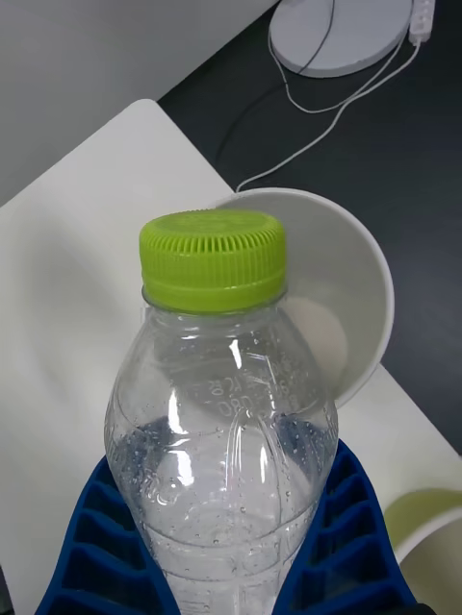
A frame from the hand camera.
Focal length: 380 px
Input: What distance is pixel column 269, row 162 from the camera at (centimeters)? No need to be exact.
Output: 149 cm
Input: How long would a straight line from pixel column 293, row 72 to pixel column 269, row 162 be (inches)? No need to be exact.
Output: 18 in
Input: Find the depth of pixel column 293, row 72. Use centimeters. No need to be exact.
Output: 160 cm
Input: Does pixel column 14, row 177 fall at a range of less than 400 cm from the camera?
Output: Yes
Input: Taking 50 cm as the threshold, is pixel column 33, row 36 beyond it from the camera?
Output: Yes
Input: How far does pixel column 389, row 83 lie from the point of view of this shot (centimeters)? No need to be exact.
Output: 145 cm
